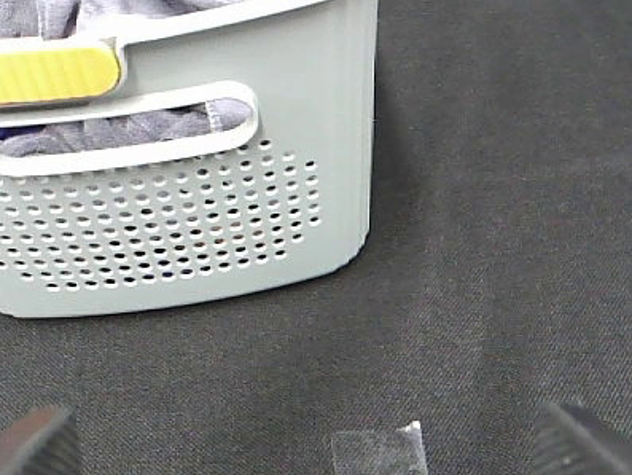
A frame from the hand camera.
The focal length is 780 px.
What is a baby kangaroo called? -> A joey.
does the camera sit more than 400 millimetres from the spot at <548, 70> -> Yes.
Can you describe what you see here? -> A pale grey plastic basket with rows of small holes and a yellow piece near its top sits on a dark fabric surface, with greyish cloth inside it. A small clear piece of something like tape or film lies near the bottom of the view. Blurry gripper tips show at the two lower corners.
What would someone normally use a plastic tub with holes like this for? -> It's normally used for holding and carrying laundry or other household items.
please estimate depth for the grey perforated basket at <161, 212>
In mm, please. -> 378 millimetres.
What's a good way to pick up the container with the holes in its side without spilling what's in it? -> Hold it by its rim or handle openings and keep it level as you lift.
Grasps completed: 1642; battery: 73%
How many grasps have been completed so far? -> 1642 grasps have been completed so far.
